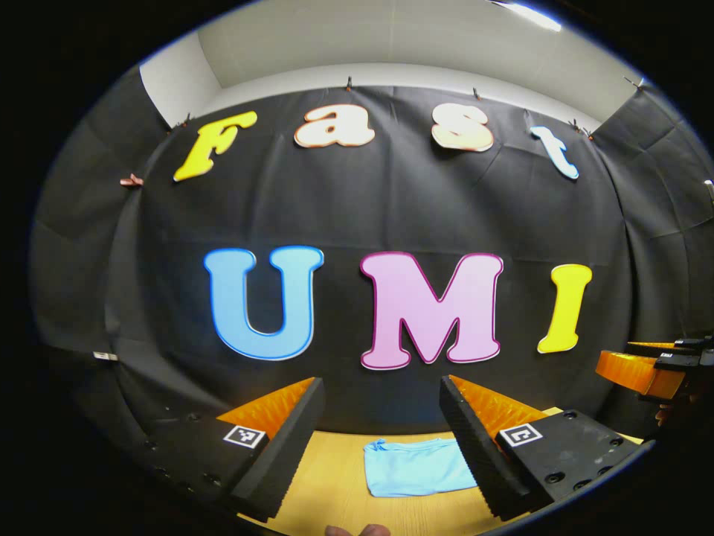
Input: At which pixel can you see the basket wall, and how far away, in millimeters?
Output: No basket wall in view, so I can't say.
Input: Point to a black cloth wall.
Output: 390,216
